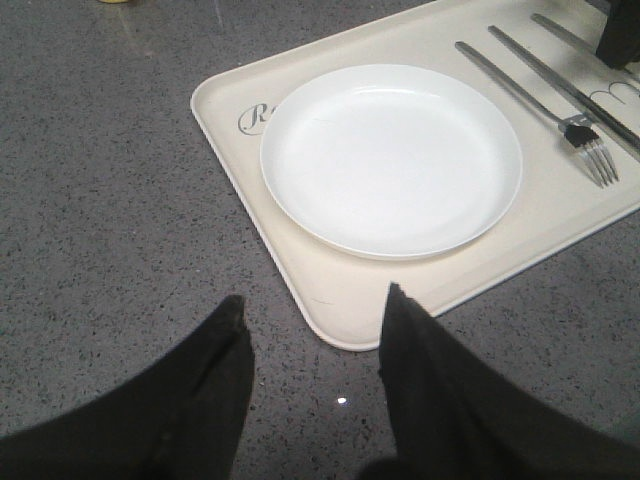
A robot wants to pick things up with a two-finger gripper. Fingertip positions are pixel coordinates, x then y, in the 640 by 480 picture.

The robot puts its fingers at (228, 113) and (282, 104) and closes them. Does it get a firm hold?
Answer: No

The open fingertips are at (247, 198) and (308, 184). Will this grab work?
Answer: Yes

